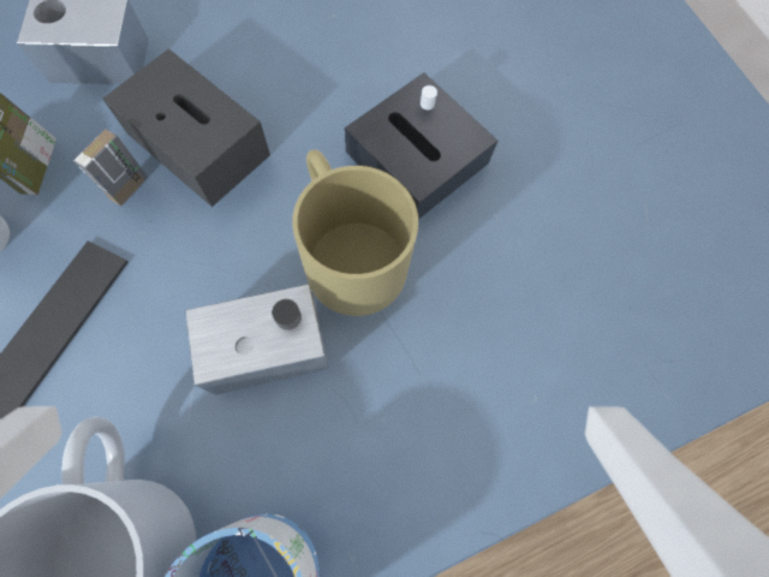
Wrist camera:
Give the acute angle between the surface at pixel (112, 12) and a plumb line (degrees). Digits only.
90

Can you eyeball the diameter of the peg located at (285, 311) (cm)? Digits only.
1.7

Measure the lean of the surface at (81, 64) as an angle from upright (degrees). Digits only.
0

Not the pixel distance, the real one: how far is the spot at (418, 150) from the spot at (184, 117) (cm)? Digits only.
17.6

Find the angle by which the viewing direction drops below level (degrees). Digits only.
71

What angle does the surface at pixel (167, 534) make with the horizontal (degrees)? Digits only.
90

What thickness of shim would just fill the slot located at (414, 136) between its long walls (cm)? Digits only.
1.2

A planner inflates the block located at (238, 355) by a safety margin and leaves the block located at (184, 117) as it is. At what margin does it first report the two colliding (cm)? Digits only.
9.7

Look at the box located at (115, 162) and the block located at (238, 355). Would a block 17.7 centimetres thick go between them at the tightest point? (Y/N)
N

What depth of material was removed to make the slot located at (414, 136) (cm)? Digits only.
2.0

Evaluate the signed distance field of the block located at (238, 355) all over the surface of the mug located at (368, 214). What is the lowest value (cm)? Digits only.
0.4

